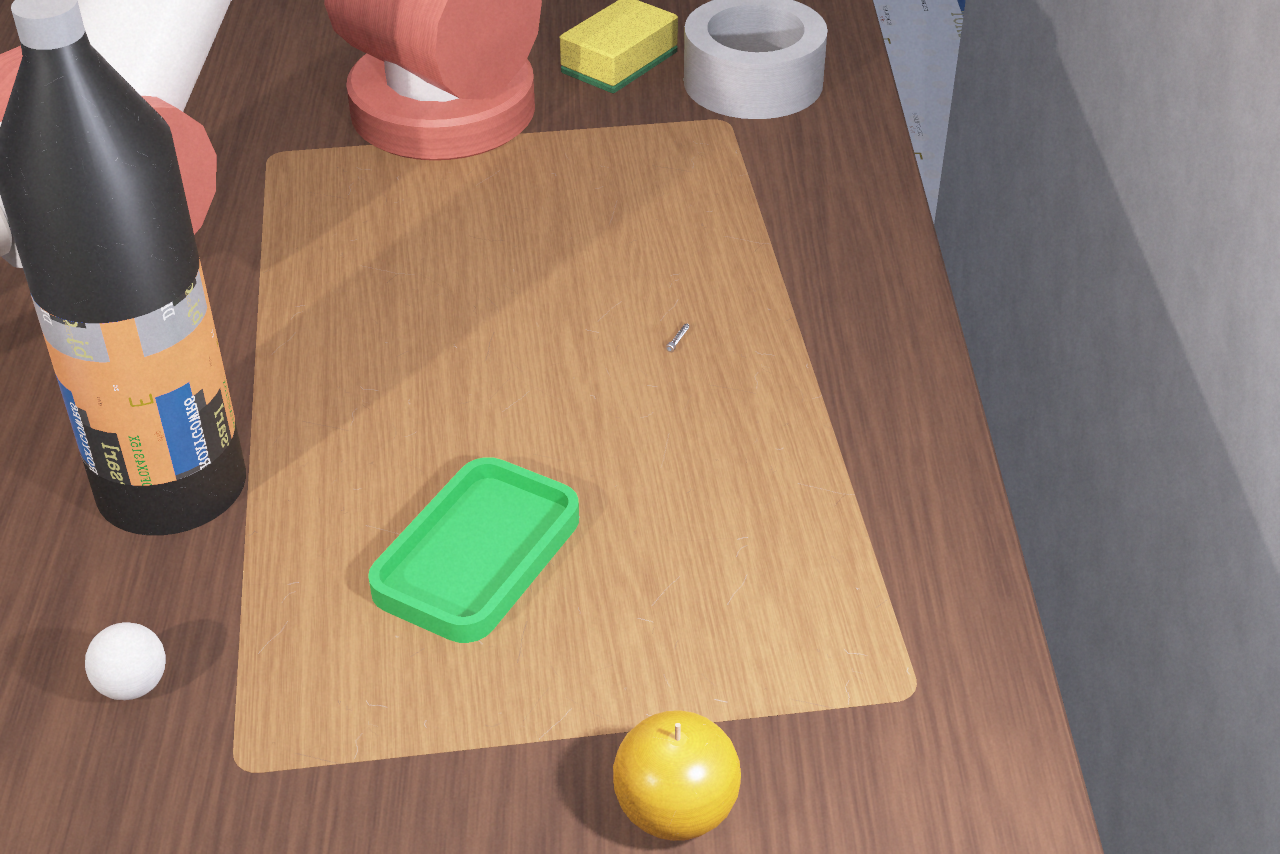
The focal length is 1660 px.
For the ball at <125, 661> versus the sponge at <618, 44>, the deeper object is the sponge.
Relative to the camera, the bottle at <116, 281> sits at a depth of 83 cm.
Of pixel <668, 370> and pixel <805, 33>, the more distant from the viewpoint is pixel <805, 33>.
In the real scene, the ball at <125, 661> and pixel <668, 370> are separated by 39 cm, point to point.
